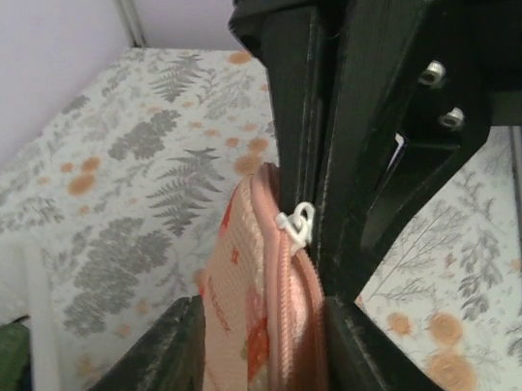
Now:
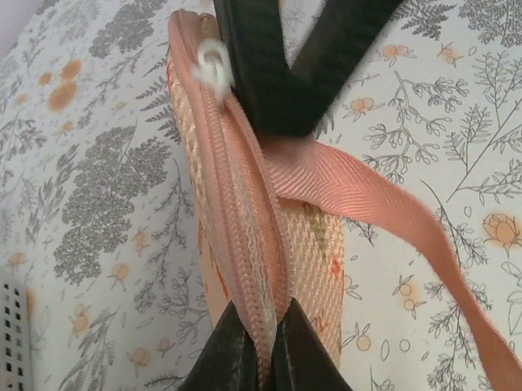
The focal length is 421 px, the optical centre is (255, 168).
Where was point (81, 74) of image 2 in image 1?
[100, 169]
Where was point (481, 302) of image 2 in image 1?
hidden
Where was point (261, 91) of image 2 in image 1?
moved
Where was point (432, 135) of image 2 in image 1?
hidden
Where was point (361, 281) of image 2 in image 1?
hidden
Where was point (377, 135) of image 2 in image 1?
hidden
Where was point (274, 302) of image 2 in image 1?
moved
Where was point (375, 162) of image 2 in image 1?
hidden
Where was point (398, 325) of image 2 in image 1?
hidden
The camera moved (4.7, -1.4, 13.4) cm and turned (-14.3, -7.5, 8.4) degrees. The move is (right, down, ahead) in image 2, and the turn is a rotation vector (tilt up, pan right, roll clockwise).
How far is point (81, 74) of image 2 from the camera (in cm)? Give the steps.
Same point in image 1: (100, 169)
Lens distortion: small
Corrected for the turn = (100, 169) rotated by (14.3, 7.5, -8.4) degrees = (151, 83)
Parallax in x = 151 - 81 = 70 px
Pixels from centre = 151 - 255 = -104 px
Depth = (focal length * move right - pixels from centre * move ahead) / parallax = (421 * 4.7 - (-104) * 13.4) / 70 = (1978.7 - (-1393.6)) / 70 = 3372.3 / 70 = 48.2 cm
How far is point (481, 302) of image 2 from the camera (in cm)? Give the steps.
Same point in image 1: hidden, so can't triangulate
Depth by eye ≈ 23.2 cm
